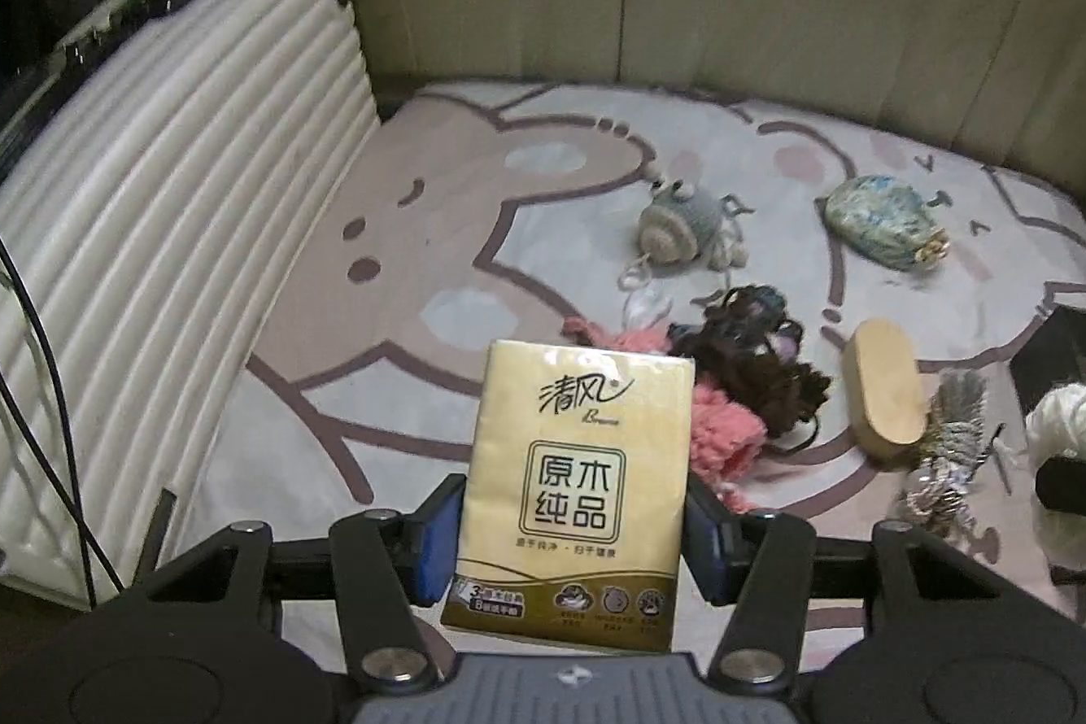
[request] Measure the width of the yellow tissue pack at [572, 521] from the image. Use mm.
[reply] Roughly 48 mm.
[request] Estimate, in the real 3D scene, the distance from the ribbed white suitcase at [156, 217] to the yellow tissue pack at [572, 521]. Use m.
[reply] Just about 0.294 m.
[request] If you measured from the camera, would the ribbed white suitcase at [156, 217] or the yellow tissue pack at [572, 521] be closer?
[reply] The yellow tissue pack, by the look of it.
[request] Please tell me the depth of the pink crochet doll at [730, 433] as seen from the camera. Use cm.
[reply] It's about 29.3 cm away.
